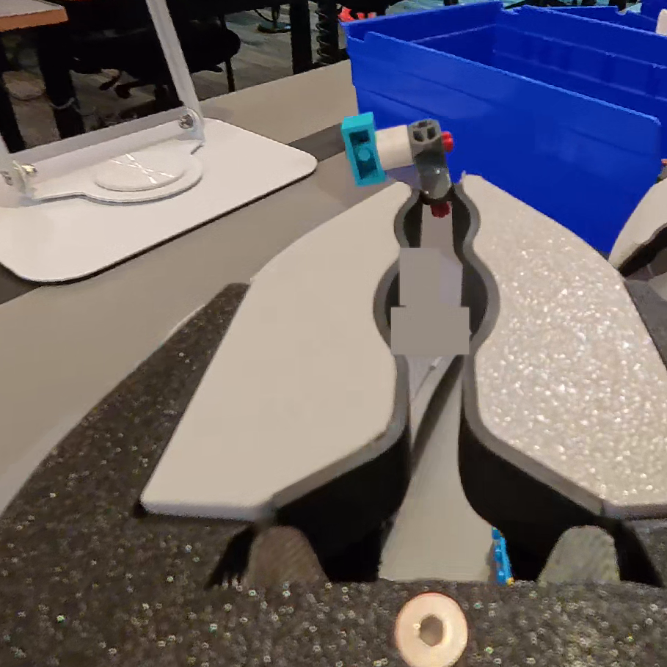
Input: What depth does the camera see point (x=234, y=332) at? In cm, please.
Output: about 9.1 centimetres
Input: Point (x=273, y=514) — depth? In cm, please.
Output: about 7.0 centimetres
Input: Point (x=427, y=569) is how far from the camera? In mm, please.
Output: about 227 millimetres
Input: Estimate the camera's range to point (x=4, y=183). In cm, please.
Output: about 46.0 centimetres
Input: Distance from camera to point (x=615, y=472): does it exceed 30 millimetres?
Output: yes
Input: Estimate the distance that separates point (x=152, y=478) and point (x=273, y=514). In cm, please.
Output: about 1.5 centimetres
